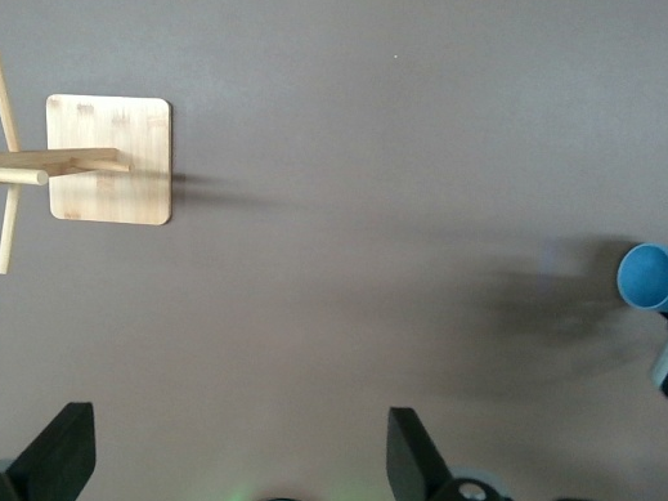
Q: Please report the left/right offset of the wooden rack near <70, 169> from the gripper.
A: Left by 20 centimeters
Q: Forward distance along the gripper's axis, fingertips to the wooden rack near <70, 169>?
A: 36 centimeters
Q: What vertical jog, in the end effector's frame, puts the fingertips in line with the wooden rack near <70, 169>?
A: Up by 11 centimeters
